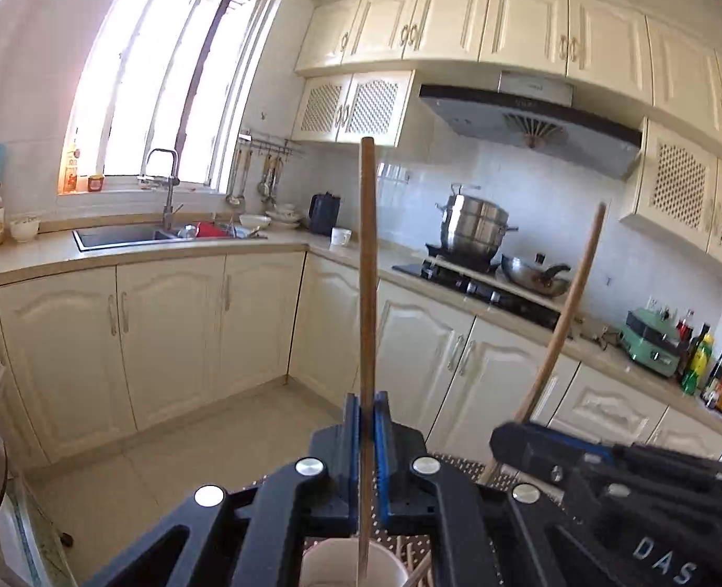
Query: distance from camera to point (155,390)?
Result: roughly 98.4cm
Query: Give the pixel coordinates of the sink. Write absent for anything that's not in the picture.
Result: (140,234)
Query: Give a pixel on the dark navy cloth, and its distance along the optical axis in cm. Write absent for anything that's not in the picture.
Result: absent
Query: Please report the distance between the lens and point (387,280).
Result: roughly 124.6cm
